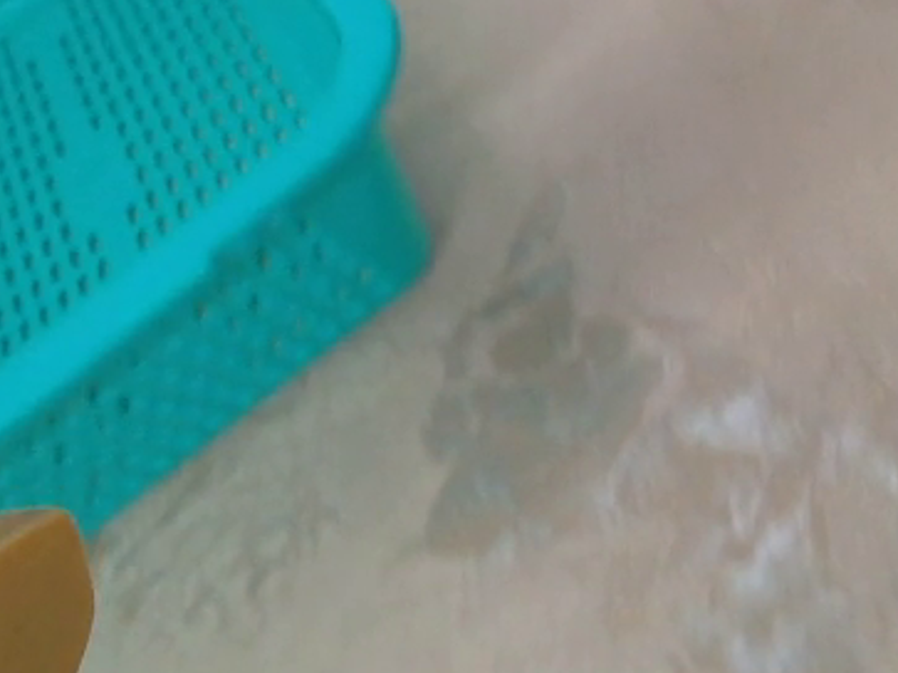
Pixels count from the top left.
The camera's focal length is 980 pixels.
[INFO] end effector lateral offset to the teal basket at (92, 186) (centimeters): left 19.1
[INFO] the teal basket forward offset from the jaw tips along the tool axis (centimeters): 27.3
